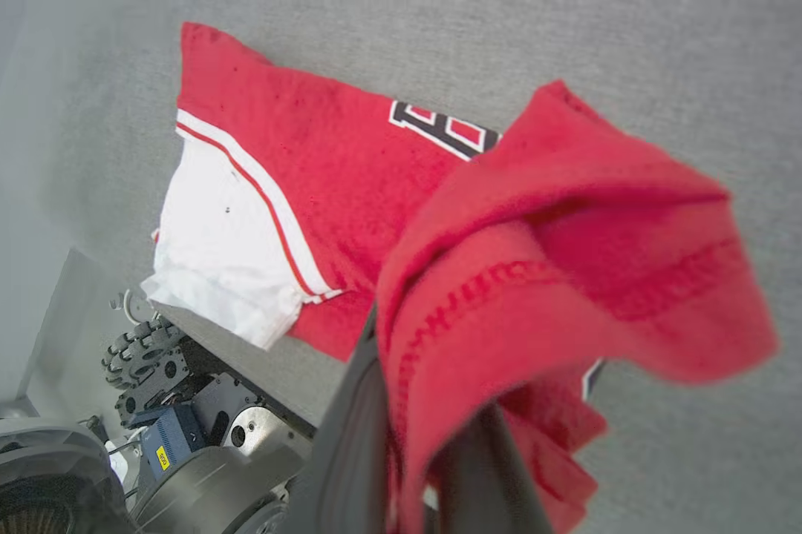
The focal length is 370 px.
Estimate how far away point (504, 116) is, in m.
0.176
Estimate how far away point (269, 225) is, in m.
0.211
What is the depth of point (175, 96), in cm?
26.2
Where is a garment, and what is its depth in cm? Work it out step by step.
Pixel: (289, 149)
Edge pixels: (244, 339), (340, 82)
Size in pixels = sqrt((340 - 244)^2 + (339 - 82)^2) = 274 px
Actual size: about 16.2 cm
Distance = focal length * actual size / size in pixels = 370 * 16.2 / 274 = 21.9 cm
